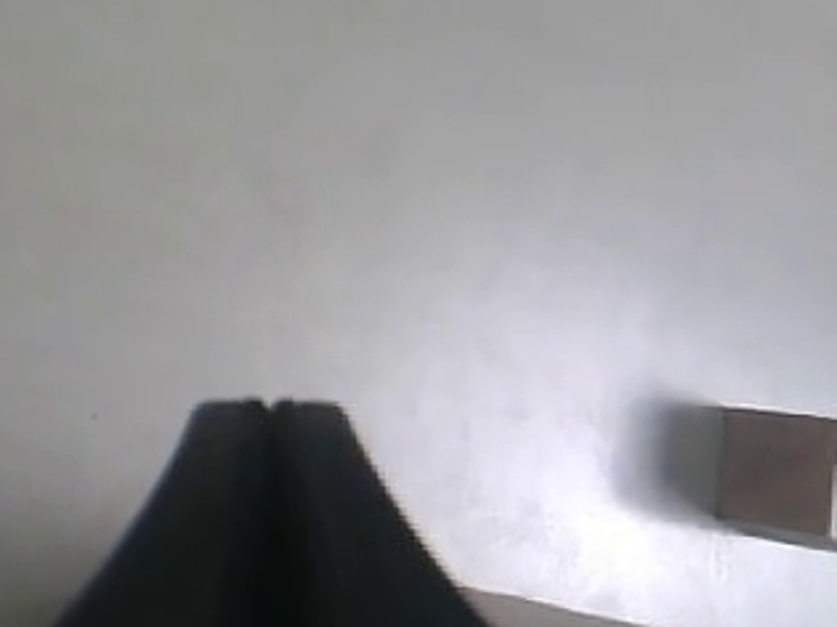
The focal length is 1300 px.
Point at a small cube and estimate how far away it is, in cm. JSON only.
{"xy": [798, 474], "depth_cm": 43.9}
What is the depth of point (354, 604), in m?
0.082
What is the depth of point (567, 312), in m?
0.389
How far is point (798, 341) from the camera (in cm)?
51.2
